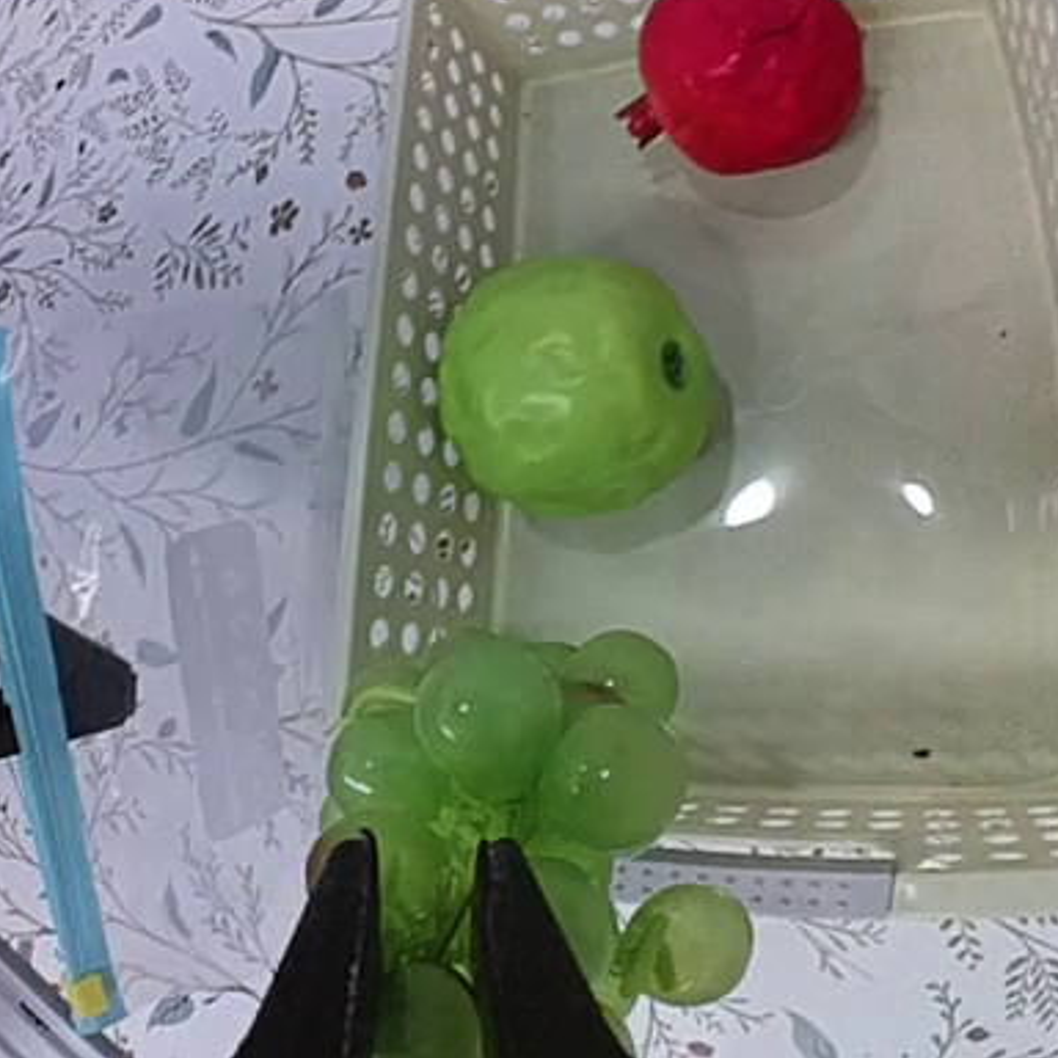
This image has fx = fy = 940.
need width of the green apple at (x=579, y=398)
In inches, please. About 3.1 inches, judging by the image.
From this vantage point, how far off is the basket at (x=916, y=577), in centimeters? About 25.0 centimeters from the camera.
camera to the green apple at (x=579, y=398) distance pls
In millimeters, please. About 243 millimeters.
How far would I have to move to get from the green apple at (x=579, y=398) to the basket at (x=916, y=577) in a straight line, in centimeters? I'd say 11.9 centimeters.
